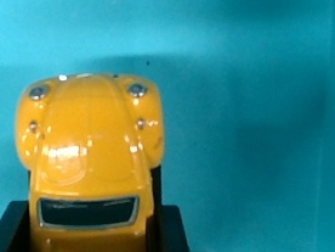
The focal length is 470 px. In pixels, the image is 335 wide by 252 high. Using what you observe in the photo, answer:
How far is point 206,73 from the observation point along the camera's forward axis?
8.60 inches

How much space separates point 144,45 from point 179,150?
5.3cm

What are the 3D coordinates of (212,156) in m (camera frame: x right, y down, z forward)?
(0.021, 0.014, 0.231)

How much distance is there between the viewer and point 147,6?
0.679 feet

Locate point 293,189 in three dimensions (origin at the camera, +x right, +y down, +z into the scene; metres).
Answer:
(0.060, 0.030, 0.239)

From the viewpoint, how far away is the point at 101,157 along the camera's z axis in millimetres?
138

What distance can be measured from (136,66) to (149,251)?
96 mm

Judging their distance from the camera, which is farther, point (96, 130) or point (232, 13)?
point (232, 13)

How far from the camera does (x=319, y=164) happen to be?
236mm

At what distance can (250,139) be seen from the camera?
230 millimetres

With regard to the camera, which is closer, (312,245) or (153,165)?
(153,165)

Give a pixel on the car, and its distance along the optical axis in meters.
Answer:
[86, 171], 0.137 meters

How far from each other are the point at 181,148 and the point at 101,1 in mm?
78

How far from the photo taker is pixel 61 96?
144mm

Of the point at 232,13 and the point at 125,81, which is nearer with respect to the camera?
the point at 125,81

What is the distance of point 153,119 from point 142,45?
0.07 metres

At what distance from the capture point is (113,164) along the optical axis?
0.454 feet

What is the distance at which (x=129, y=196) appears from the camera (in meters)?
0.14
